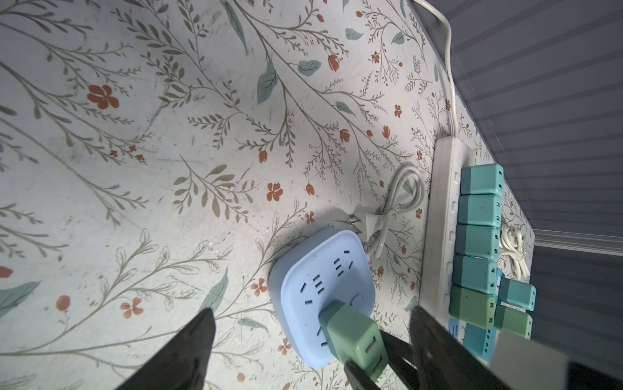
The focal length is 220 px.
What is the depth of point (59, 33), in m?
0.128
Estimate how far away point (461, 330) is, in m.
0.411
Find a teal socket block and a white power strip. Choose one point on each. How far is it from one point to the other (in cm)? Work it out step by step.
Teal socket block: pixel (481, 177), depth ≈ 31.9 cm
White power strip: pixel (453, 153), depth ≈ 33.2 cm
Difference across the image ≈ 4.8 cm
Depth difference = 33.2 − 31.9 = 1.3 cm
Distance = √(difference across the image² + depth difference²) = √(4.8² + 1.3²) = 5.0 cm
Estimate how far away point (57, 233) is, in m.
0.127
